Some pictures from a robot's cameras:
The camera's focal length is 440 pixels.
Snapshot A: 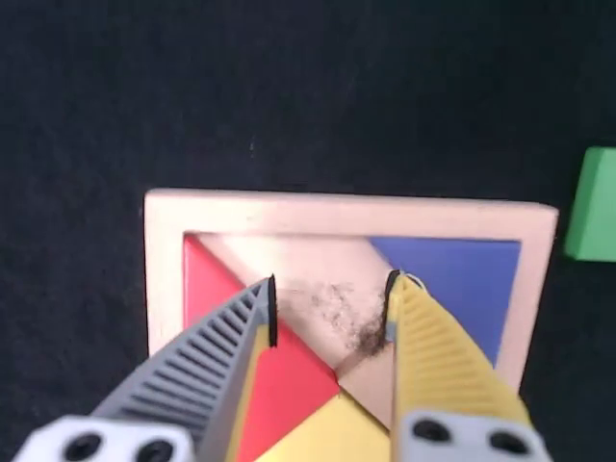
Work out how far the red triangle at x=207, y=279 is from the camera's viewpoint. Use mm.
131 millimetres
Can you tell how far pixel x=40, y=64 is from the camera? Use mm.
117 millimetres
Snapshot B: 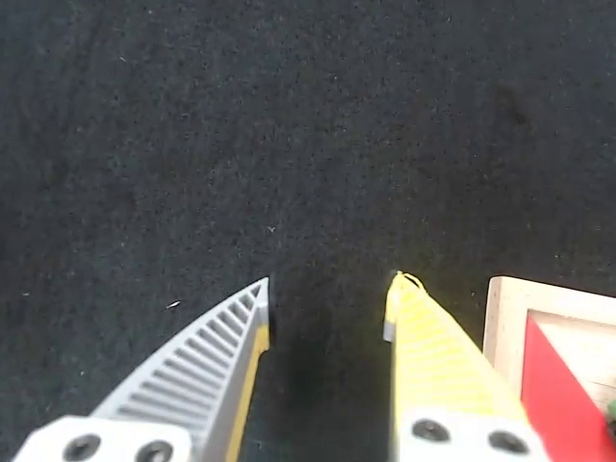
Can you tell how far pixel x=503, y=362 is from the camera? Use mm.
150 millimetres
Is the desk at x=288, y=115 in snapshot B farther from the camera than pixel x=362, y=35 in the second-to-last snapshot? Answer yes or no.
Yes
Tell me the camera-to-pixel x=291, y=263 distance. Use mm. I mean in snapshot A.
136 millimetres
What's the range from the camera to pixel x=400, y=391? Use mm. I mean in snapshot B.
92 millimetres
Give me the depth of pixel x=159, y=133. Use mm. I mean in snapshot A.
124 millimetres
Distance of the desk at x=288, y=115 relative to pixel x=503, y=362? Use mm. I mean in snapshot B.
116 millimetres
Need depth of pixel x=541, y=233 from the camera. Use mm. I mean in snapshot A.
136 millimetres
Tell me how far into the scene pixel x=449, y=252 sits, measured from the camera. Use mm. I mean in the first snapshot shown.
135 millimetres
